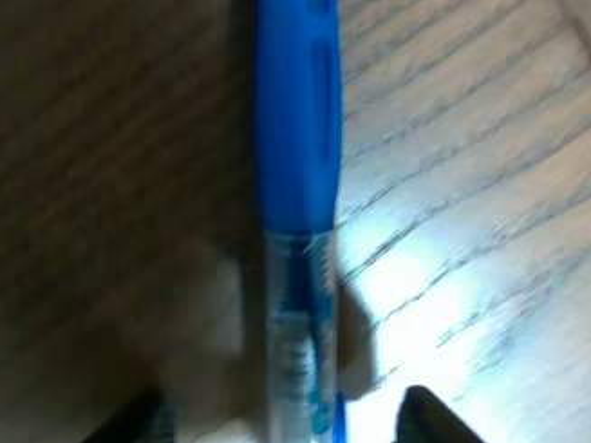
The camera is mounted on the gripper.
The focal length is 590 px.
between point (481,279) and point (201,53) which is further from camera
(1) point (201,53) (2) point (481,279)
(2)

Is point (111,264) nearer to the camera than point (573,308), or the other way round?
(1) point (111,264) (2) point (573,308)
(1)

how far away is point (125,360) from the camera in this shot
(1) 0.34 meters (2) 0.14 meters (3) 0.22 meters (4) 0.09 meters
(4)

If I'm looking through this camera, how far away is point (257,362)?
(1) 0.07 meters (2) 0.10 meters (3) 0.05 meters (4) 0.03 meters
(2)

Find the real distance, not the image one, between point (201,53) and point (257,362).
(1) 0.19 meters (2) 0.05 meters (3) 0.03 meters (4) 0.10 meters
(2)

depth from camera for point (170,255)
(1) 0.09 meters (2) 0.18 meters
(1)

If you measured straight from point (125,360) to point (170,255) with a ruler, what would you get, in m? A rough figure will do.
0.02 meters

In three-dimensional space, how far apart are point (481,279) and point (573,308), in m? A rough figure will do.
0.02 meters

